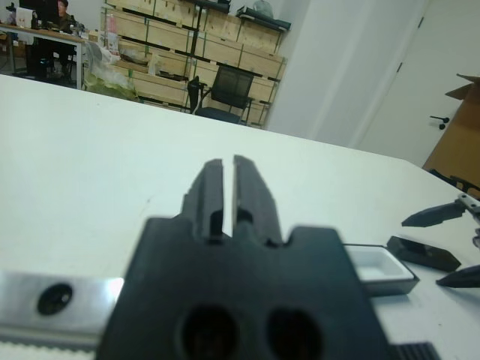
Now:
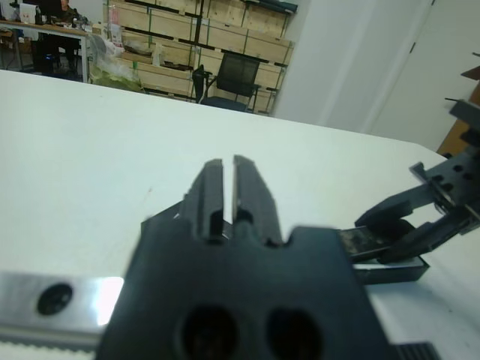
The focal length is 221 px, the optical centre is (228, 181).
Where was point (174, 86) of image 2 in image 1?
[169, 96]
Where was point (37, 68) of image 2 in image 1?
[31, 72]
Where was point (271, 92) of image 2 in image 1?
[264, 105]
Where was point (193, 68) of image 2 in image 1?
[189, 79]
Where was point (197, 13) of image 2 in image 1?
[194, 26]
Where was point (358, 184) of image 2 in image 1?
[349, 197]
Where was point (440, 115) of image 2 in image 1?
[425, 131]
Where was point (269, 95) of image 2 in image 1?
[262, 108]
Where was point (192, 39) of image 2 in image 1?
[188, 51]
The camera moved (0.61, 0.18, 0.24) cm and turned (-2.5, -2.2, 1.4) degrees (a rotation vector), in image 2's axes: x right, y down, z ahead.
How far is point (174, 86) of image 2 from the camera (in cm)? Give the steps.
Same point in image 1: (169, 96)
Lens distortion: small
Without the rotation = (169, 96) rotated by (2.5, 2.2, -1.4) degrees = (175, 87)
Shift in x = 175 - 174 = 1 px, too small to triangulate
Depth by eye: about 277.3 cm
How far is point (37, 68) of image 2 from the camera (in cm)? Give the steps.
Same point in image 1: (31, 72)
Lens distortion: too large to triangulate
Depth by eye: about 277.4 cm
